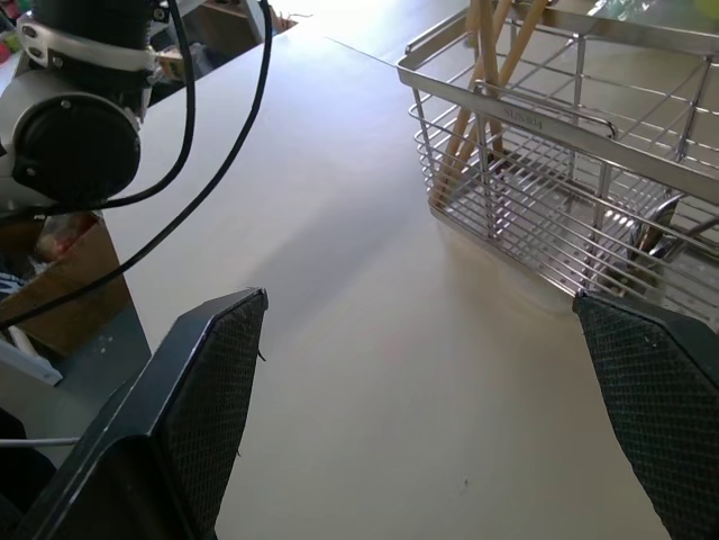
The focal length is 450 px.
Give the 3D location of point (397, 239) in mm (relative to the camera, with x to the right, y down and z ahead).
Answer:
(35, -25, 371)

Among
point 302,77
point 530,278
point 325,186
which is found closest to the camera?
point 530,278

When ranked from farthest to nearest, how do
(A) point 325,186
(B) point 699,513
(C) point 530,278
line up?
(A) point 325,186, (C) point 530,278, (B) point 699,513

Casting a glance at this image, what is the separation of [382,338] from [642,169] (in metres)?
0.19

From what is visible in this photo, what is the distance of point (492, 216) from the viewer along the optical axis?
312 mm

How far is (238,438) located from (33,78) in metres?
0.25

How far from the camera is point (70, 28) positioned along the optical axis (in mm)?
226

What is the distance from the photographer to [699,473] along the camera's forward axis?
0.210 ft

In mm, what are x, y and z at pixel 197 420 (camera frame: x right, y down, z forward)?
(-23, 22, 64)

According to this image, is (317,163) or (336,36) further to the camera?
(336,36)

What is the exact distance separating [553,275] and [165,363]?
0.944 feet

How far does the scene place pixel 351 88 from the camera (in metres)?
0.55

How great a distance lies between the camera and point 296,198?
0.44 meters

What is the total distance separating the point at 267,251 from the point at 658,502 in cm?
36.2

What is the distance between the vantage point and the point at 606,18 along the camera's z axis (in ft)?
0.74

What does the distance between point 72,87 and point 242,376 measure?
9.03 inches

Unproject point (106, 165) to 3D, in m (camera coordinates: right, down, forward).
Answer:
(-0.139, -0.058, 0.246)

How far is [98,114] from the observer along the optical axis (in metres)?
0.23

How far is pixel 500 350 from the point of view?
0.929 feet

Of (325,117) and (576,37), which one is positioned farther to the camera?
(325,117)

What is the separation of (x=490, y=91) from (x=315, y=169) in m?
0.22

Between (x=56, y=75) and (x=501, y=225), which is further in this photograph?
(x=501, y=225)

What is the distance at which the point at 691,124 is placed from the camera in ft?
0.83
